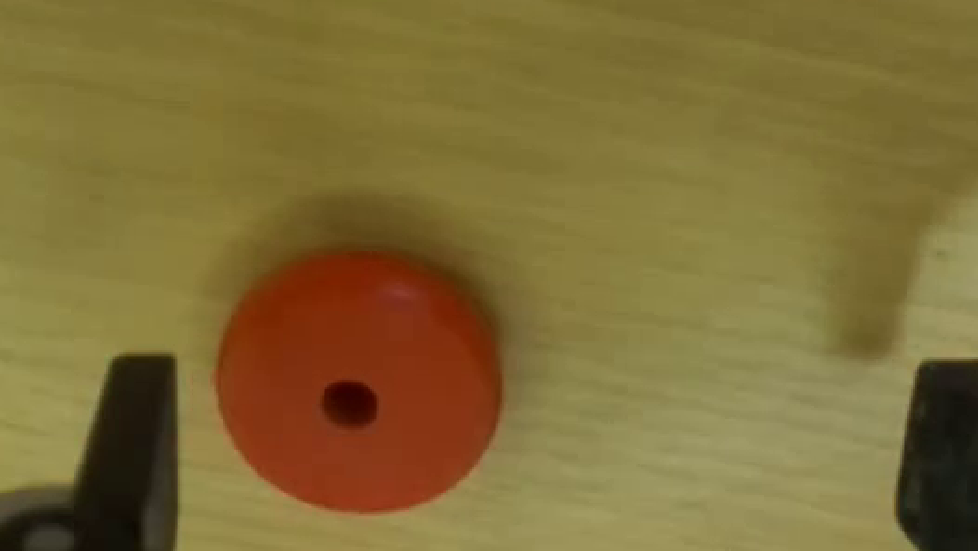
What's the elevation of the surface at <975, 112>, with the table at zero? It's 0 millimetres up.
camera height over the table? The camera is at 152 millimetres.
